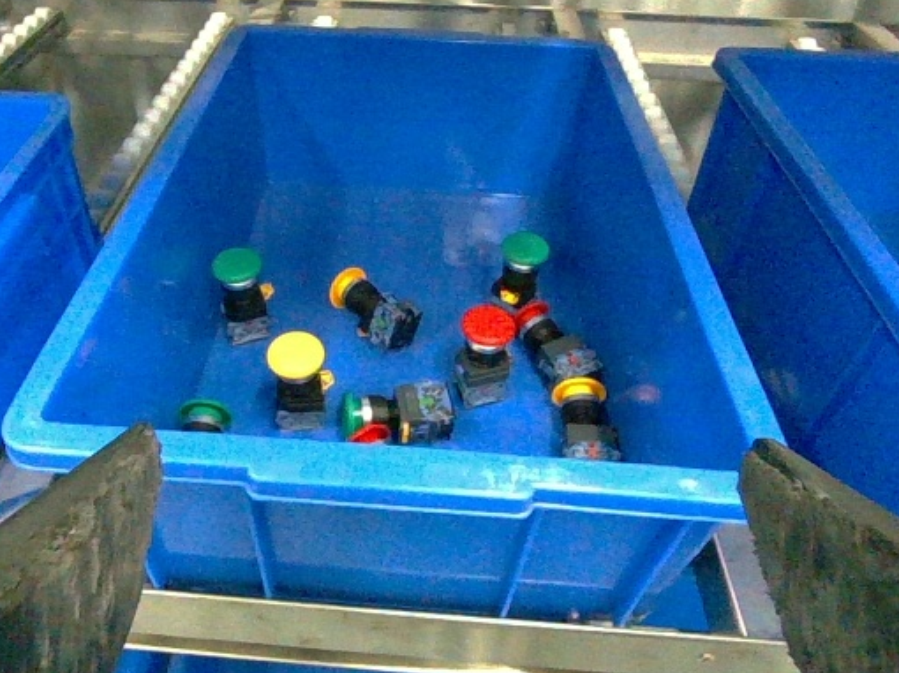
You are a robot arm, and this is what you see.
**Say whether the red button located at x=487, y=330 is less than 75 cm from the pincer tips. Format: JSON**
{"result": true}

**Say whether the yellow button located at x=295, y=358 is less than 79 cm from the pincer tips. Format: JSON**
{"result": true}

